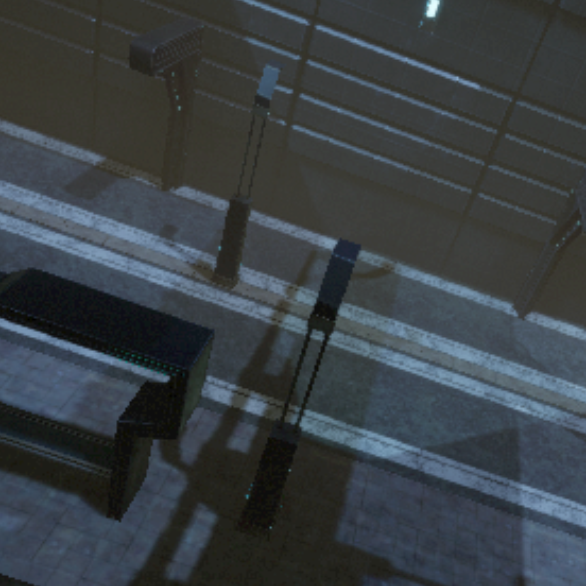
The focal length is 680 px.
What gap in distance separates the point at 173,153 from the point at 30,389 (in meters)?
10.2

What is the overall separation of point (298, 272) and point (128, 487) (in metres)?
10.1

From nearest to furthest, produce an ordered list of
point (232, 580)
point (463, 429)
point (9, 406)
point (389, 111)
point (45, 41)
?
point (232, 580), point (9, 406), point (463, 429), point (389, 111), point (45, 41)

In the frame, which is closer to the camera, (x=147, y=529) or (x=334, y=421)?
(x=147, y=529)

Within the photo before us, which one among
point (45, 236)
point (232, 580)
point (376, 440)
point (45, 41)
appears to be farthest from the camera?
point (45, 41)

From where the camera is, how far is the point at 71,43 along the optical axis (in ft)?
72.0

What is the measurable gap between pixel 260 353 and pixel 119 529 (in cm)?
610

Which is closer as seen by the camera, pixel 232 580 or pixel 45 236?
pixel 232 580

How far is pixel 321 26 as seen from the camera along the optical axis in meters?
19.9

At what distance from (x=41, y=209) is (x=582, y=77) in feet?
49.9

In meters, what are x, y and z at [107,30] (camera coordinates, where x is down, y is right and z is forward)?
(-7.34, -5.20, 21.44)

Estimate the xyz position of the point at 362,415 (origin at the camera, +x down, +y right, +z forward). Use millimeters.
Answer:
(2921, 1655, 15661)

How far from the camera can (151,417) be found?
10628mm

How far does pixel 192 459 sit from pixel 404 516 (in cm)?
444

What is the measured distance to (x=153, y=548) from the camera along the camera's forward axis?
1146cm

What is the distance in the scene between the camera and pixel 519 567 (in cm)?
1278

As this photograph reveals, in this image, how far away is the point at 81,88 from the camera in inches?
894

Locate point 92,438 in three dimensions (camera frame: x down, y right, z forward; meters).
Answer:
(2.64, -3.51, 12.21)

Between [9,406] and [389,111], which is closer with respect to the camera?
[9,406]

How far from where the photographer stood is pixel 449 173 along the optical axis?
20707 millimetres

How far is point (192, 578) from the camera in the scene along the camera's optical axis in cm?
1112

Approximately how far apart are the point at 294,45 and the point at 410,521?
44.7 ft

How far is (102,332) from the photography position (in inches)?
395
